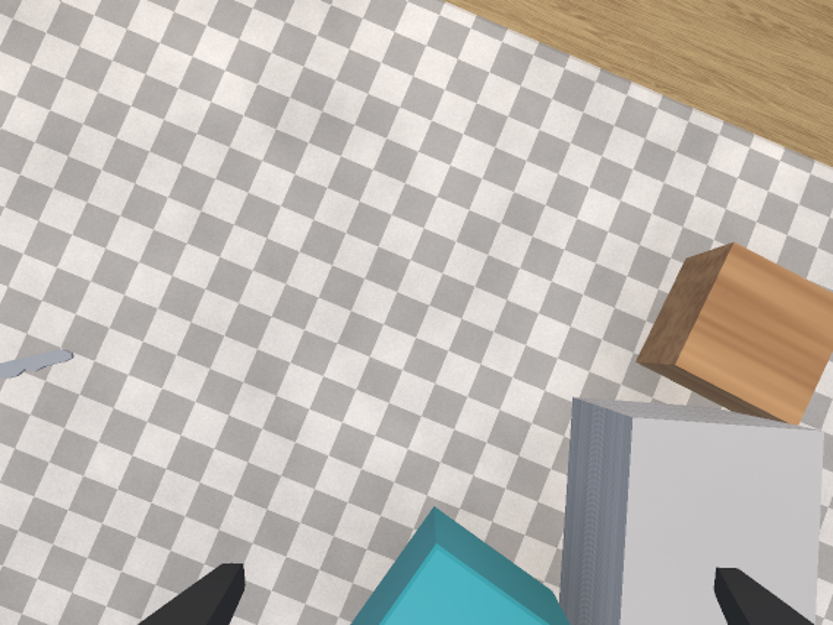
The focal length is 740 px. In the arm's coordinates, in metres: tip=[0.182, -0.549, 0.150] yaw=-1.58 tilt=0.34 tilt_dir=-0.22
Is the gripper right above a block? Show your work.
Block: pixel (682, 523)
Spot straight below the gripper: (456, 481)
Gap right in the image ≈ 0.057 m
Gap up in the image ≈ 0.004 m
Image right, in the arm's axes = (cos(yaw), sin(yaw)) = (cos(-1.58), sin(-1.58)) = (-0.009, -1.000)
Image up, in the arm's axes = (-sin(yaw), cos(yaw)) = (1.000, -0.009)
Move = gap right × image right + gap up × image up = 0.057 × (-0.009, -1.000) + 0.004 × (1.000, -0.009) = (0.003, -0.057) m
Goal = tip + move = (0.182, -0.549) + (0.003, -0.057) = (0.185, -0.606) m
Distance to move = √(0.003² + (-0.057)²) = 0.057 m
Lined up (within 0.02 m)? 0.057 ≥ 0.02, so no
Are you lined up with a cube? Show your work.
Cube: pixel (458, 603)
Spot straight below the gripper: (456, 481)
Gap right in the image ≈ -0.001 m
Gap up in the image ≈ -0.026 m
Image right, in the arm's axes = (cos(yaw), sin(yaw)) = (cos(-1.58), sin(-1.58)) = (-0.009, -1.000)
Image up, in the arm's axes = (-sin(yaw), cos(yaw)) = (1.000, -0.009)
Move = gap right × image right + gap up × image up = -0.001 × (-0.009, -1.000) + (-0.026) × (1.000, -0.009) = (-0.026, 0.001) m
Goal = tip + move = (0.182, -0.549) + (-0.026, 0.001) = (0.156, -0.548) m
Distance to move = √((-0.026)² + 0.001²) = 0.026 m
Lined up (within 0.02 m)? 0.026 ≥ 0.02, so no
